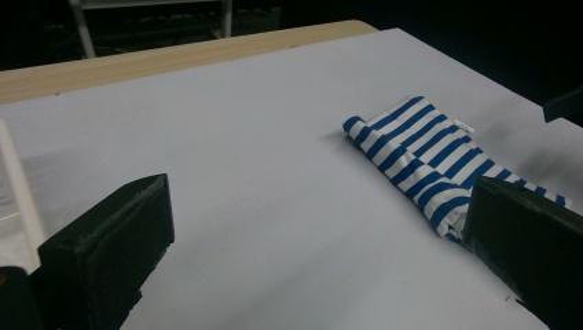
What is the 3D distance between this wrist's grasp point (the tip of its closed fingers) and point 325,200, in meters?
0.158

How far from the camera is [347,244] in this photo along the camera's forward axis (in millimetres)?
241

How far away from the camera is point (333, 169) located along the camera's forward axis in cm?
29.7

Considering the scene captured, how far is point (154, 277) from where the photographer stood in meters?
0.198

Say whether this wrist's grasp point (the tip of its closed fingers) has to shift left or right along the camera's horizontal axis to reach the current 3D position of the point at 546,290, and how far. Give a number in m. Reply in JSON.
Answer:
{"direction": "right", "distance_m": 0.046}

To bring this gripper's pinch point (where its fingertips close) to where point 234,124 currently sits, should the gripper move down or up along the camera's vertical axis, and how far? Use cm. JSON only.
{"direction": "up", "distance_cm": 5.1}

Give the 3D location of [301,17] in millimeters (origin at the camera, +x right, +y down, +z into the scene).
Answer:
(52, -772, 1550)

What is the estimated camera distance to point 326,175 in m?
0.290

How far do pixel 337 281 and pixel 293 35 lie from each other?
46.5 cm

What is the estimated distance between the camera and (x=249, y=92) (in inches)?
14.23

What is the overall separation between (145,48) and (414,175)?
5.867 ft

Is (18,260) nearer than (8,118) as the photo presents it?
Yes

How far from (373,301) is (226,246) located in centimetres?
11.4

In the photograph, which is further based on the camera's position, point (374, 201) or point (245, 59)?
point (245, 59)

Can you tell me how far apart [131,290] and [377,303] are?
0.188 meters

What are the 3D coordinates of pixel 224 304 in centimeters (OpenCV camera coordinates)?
(-4.4, 9.1, 19.4)

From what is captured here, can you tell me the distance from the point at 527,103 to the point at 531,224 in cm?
54.7

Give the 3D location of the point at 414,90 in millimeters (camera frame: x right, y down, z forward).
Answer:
(183, -112, 445)

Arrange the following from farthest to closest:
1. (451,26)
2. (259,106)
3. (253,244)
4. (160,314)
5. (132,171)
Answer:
1. (451,26)
2. (259,106)
3. (132,171)
4. (253,244)
5. (160,314)

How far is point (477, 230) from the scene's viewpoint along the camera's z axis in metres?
0.082

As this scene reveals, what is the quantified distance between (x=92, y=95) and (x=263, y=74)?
196mm

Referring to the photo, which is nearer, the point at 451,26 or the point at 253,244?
the point at 253,244

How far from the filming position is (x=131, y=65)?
389mm

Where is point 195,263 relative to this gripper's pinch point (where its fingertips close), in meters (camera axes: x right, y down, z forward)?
(-0.077, 0.061, 0.096)

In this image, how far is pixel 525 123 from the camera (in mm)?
439

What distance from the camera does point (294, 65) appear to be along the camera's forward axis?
428 millimetres

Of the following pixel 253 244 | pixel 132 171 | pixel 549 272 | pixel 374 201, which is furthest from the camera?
pixel 374 201
